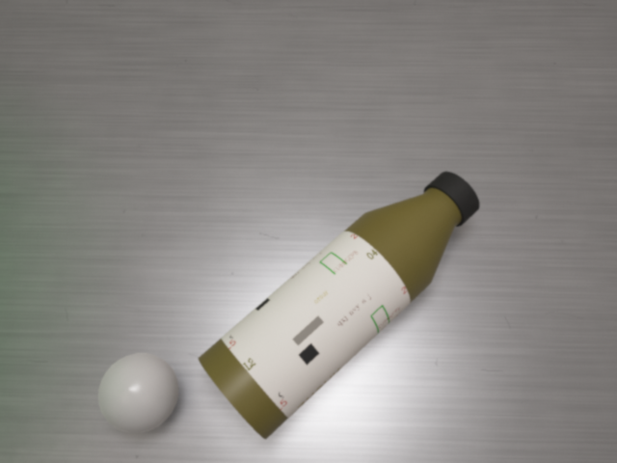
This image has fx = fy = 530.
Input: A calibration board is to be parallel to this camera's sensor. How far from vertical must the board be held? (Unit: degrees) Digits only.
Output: 69
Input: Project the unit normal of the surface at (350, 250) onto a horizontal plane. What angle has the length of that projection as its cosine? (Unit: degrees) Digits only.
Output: 63
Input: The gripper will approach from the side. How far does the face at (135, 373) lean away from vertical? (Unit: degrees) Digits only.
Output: 65
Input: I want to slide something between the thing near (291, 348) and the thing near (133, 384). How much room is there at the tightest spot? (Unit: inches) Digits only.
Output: 0.6
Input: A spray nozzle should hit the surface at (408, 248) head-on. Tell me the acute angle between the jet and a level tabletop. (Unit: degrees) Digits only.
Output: 73
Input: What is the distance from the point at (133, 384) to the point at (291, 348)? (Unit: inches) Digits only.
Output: 3.2
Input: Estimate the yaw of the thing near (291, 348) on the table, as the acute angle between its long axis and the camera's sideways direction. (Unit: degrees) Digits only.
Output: 42
